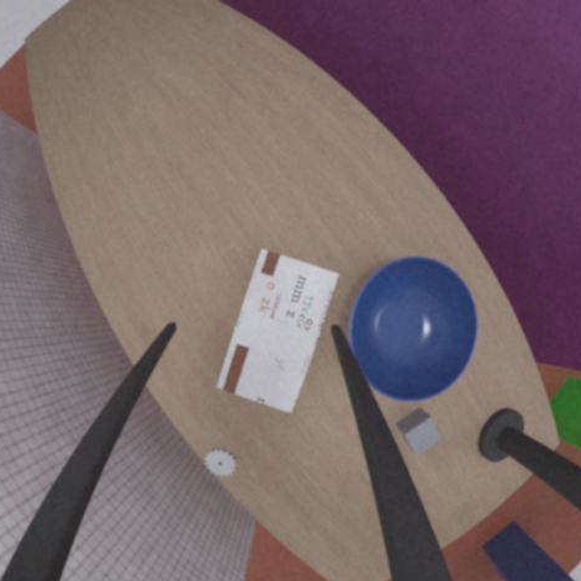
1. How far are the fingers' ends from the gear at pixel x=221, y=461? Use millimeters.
331 millimeters.
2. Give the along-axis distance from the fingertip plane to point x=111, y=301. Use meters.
0.245 meters.
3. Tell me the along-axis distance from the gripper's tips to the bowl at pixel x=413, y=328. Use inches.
8.0 inches.
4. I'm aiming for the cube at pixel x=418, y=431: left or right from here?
Right.
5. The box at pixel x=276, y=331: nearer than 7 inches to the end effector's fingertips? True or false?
False.
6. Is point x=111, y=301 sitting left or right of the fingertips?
Left.
